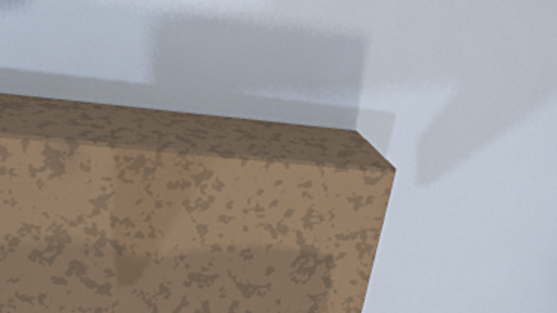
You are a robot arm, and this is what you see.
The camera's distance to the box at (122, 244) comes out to 0.152 meters.
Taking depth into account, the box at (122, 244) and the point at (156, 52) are 0.049 meters apart.
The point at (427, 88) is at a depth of 0.190 meters.
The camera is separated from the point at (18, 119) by 0.147 meters.
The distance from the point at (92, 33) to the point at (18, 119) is 0.030 meters.
